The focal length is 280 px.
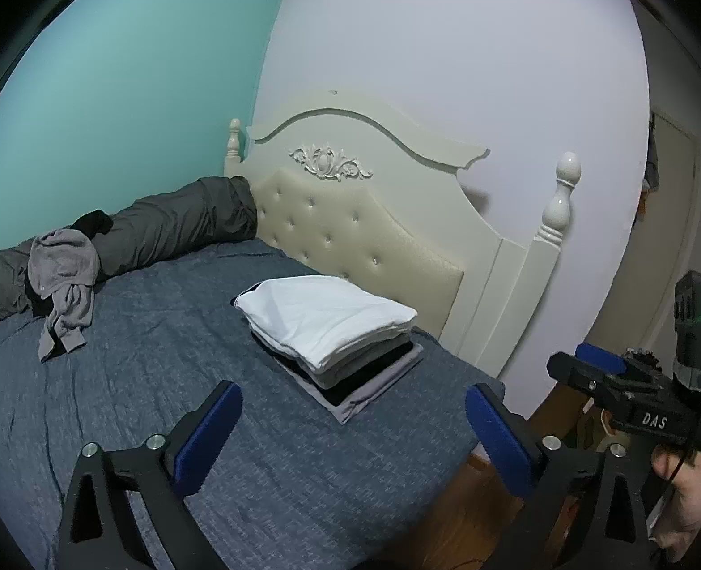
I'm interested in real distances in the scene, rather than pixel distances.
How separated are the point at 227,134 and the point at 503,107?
1.199 m

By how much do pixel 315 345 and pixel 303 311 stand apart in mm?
136

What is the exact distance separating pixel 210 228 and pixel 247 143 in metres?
0.513

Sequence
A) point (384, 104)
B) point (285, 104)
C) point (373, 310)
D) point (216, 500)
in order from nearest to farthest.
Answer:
point (216, 500), point (373, 310), point (384, 104), point (285, 104)

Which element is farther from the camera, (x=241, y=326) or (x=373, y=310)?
(x=241, y=326)

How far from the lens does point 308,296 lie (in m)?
0.594

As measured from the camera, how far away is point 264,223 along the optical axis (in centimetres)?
107.0

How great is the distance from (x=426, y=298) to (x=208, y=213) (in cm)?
86.7

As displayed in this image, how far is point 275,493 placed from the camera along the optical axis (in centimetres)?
32.2

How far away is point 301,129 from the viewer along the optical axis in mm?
837

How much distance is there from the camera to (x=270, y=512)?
0.951 ft

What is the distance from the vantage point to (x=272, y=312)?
553 mm

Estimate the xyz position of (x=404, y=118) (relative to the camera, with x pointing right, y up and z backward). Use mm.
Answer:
(133, 425, -599)

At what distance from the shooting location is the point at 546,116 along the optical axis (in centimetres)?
44.2

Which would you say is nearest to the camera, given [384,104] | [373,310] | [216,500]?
[216,500]

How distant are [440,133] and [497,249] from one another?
35.7 centimetres

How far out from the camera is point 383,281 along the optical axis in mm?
782

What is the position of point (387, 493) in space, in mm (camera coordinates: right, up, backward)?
(58, -331, -346)

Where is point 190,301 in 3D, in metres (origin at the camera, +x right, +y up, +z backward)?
(-0.488, -0.043, -0.737)

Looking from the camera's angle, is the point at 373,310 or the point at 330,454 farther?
the point at 373,310

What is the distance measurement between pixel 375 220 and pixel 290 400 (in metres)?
0.509

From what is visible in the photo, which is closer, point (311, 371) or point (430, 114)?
point (311, 371)

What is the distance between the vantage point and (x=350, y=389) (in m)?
0.495
